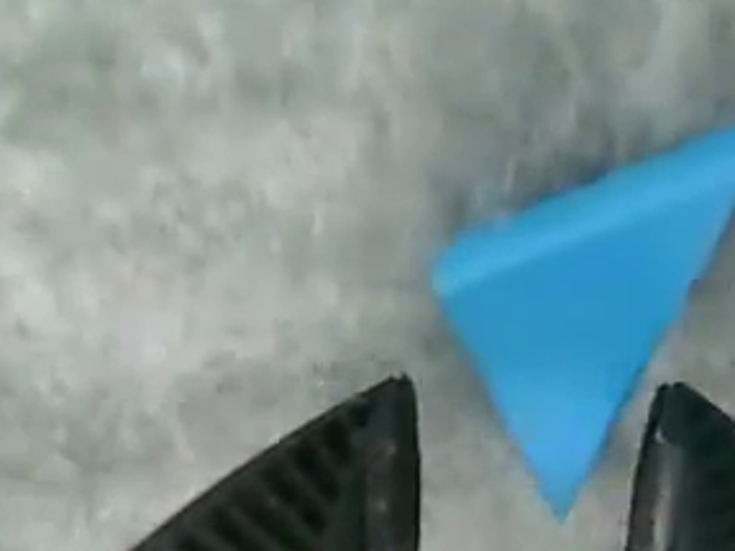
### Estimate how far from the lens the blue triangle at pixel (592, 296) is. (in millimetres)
Roughly 116 millimetres

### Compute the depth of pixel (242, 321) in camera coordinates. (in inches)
Roughly 5.1 inches

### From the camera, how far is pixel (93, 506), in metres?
Roughly 0.143 metres

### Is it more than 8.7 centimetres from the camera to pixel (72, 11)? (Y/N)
Y

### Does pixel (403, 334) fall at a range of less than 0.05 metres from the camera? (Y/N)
N

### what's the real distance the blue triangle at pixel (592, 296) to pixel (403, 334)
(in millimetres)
Roughly 23 millimetres

